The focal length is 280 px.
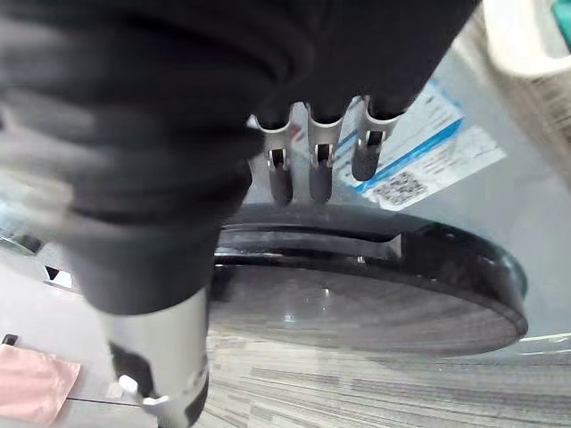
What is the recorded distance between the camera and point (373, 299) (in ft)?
0.779

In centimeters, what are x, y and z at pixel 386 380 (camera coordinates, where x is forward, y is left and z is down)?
(61.9, -25.1, 33.4)

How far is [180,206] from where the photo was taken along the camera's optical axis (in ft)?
0.206

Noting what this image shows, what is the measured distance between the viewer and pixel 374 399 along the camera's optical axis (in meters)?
0.628

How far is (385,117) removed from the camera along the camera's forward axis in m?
0.109

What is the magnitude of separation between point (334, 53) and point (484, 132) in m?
0.117

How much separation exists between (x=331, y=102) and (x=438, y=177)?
0.114 meters

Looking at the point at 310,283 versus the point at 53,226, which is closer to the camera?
the point at 53,226

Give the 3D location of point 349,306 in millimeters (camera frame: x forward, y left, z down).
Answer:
(262, -72, 73)

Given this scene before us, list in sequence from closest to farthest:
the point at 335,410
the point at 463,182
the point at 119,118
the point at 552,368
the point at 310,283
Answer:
1. the point at 119,118
2. the point at 463,182
3. the point at 310,283
4. the point at 552,368
5. the point at 335,410

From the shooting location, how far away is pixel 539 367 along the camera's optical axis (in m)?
0.431

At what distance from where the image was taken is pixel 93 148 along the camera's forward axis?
0.050m

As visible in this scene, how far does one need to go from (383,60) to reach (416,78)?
17 millimetres

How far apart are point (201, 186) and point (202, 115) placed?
0.050 ft

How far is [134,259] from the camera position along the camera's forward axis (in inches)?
2.61

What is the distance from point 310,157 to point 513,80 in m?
0.092

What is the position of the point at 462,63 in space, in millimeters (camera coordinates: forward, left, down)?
(121, -82, -70)

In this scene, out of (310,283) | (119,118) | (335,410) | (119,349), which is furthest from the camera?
(335,410)

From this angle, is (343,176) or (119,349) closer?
(119,349)

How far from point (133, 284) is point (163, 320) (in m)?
0.017

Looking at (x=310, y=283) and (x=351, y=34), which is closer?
(x=351, y=34)

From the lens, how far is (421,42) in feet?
0.222

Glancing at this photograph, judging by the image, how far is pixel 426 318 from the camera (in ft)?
0.829
